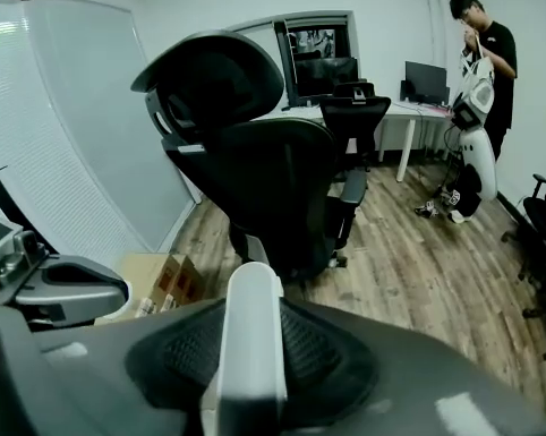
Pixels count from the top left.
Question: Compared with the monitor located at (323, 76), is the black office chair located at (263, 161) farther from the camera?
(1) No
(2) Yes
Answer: 1

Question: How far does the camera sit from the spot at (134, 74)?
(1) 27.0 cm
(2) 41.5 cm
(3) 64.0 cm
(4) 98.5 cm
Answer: 4

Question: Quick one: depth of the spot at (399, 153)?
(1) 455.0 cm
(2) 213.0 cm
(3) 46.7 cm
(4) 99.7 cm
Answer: 2

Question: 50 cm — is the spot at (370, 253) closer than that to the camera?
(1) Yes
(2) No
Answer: 2

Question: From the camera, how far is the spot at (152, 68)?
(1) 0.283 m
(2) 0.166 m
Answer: 2

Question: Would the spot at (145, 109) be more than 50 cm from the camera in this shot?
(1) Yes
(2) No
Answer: 1

